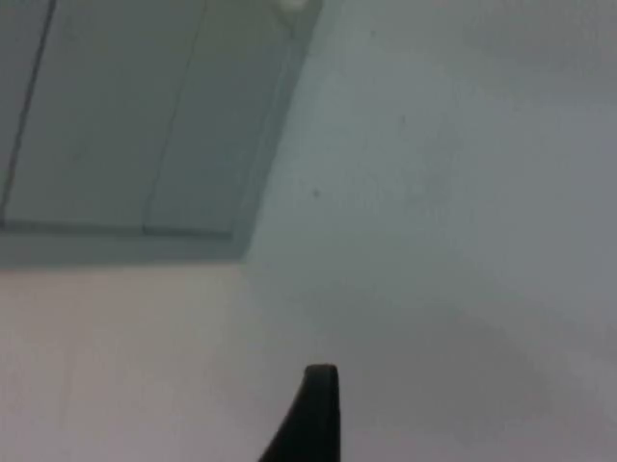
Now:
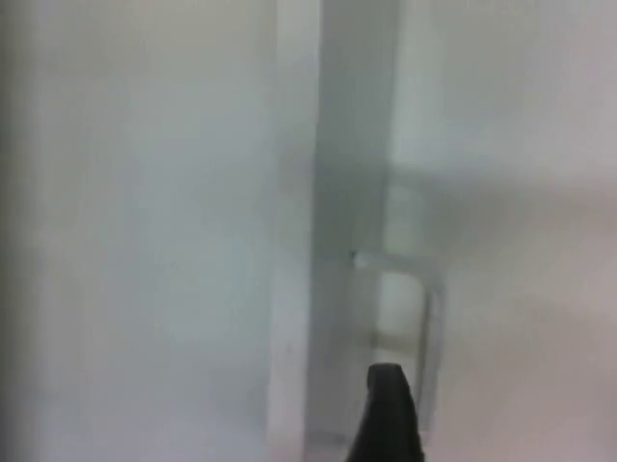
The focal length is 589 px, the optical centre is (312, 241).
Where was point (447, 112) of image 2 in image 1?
out of view
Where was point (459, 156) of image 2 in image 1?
out of view
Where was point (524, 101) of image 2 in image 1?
out of view
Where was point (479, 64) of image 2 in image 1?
out of view
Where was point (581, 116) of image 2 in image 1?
out of view
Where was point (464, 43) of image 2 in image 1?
out of view
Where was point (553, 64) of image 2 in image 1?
out of view
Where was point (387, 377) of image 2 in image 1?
on the gripper
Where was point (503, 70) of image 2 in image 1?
out of view
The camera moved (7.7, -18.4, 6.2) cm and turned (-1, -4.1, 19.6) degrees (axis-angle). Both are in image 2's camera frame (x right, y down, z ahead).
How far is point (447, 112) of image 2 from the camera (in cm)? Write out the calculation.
In image 1: out of view, so can't triangulate
Estimated depth ≈ 19.9 cm
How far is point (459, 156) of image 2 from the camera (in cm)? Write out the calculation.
In image 1: out of view, so can't triangulate
Estimated depth ≈ 19.9 cm
